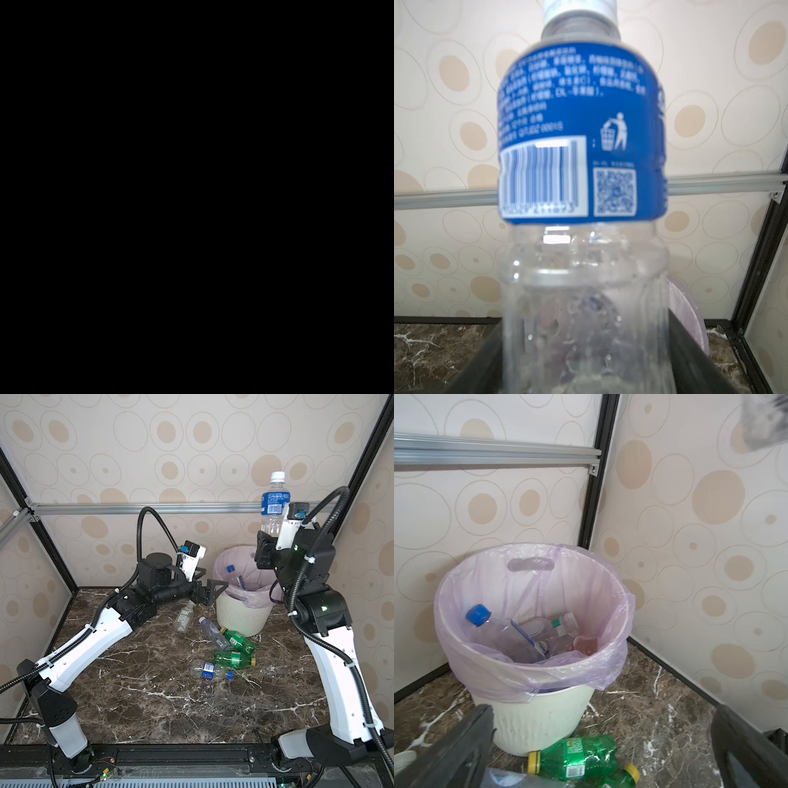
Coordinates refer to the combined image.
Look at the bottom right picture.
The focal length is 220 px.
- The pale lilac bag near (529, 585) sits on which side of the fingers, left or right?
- For the pale lilac bag near (529, 585), it's left.
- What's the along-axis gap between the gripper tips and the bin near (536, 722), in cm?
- 14.6 centimeters or so.
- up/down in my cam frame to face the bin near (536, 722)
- It's down.
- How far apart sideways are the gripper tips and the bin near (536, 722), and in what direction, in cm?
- I'd say 9.3 centimeters left.
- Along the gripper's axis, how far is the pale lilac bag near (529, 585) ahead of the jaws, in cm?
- Roughly 35.4 centimeters.
